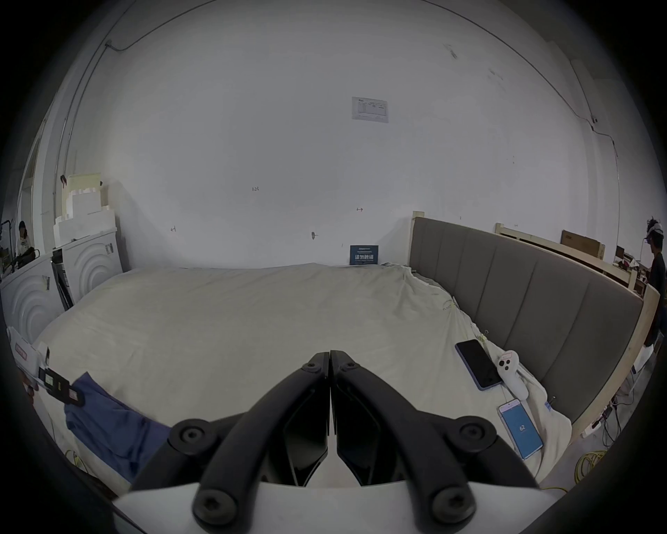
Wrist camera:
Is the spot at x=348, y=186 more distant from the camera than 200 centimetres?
No

